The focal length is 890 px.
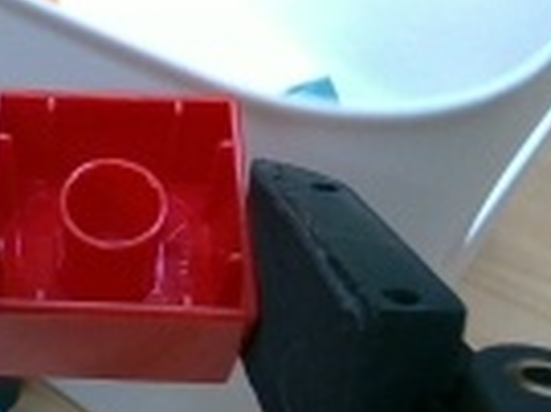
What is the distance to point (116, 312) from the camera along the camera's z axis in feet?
0.305

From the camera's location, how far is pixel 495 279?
313 mm

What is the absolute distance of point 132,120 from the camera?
4.23 inches

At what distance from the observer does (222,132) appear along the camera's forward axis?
0.362 feet

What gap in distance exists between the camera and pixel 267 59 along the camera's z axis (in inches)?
13.97

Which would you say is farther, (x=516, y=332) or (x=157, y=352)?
(x=516, y=332)

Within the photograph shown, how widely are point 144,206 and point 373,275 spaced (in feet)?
0.099

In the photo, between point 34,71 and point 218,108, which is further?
point 34,71

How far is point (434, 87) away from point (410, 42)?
0.018 metres

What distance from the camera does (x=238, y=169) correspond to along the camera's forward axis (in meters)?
0.105

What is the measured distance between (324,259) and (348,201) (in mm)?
14

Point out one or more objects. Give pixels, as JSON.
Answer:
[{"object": "red brick", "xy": [108, 242]}]

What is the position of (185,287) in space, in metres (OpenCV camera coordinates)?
(-0.011, 0.010, 0.106)

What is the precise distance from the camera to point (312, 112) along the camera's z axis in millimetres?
128

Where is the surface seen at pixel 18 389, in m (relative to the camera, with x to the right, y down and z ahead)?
(-0.074, 0.054, 0.249)

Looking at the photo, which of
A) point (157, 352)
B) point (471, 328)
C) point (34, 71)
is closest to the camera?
point (157, 352)

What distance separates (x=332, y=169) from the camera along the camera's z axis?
138 millimetres
